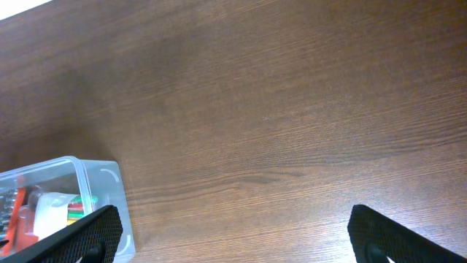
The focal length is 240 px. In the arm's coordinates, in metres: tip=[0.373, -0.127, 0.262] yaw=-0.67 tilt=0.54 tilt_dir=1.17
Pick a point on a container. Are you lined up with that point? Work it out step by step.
Container: at (85, 178)
Spot straight below the gripper: (260, 170)
Error right in the image ≈ -0.222 m
Error up in the image ≈ -0.009 m
Image right, in the arm's axes = (cos(yaw), sin(yaw)) = (cos(-0.67), sin(-0.67)) = (0.784, -0.621)
Image up, in the arm's axes = (-sin(yaw), cos(yaw)) = (0.621, 0.784)
Move = error right × image right + error up × image up = -0.222 × (0.784, -0.621) + (-0.009) × (0.621, 0.784) = (-0.180, 0.131) m
New position = tip + move = (0.373, -0.127) + (-0.180, 0.131) = (0.193, 0.004) m
Distance to move = √((-0.180)² + 0.131²) = 0.223 m
Lined up (within 0.02 m)? 0.223 ≥ 0.02, so no
